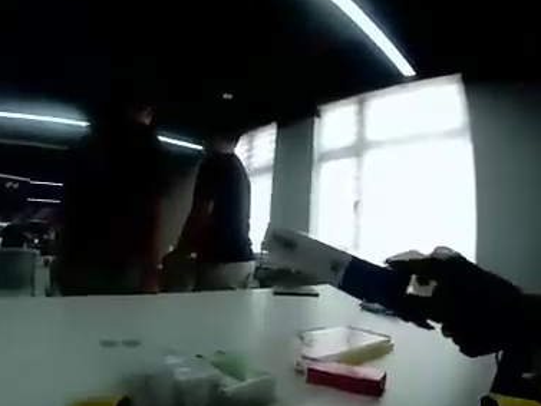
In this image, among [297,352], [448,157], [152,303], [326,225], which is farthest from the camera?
[326,225]

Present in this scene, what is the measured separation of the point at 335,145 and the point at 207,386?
3290 millimetres

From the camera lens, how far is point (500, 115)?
1.971 meters

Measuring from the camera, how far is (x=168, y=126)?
14.790 feet

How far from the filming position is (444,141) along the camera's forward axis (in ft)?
7.783

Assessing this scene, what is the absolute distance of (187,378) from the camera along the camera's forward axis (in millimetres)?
252

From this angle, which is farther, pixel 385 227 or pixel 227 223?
pixel 385 227

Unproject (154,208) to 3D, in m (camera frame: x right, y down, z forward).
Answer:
(-0.470, 0.009, 1.169)

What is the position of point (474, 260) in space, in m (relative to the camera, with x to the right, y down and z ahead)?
(1.618, 0.405, 1.998)

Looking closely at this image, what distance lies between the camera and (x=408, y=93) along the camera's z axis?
2.716 m

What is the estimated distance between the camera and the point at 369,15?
1758 mm

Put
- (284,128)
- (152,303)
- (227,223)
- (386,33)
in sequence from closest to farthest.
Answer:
(152,303)
(227,223)
(386,33)
(284,128)

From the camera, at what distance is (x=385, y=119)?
2886mm

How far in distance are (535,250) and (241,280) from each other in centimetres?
211.9

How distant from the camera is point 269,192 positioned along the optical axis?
3.988 metres

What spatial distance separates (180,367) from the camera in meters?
0.265

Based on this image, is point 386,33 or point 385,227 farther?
point 385,227

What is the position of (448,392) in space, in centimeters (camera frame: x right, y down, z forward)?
(23.6, 24.8, 29.7)

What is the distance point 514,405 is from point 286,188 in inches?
145.95

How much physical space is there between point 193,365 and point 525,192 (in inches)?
99.24

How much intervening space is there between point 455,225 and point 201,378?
2502 millimetres

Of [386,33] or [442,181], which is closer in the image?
[386,33]

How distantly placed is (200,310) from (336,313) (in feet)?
1.404
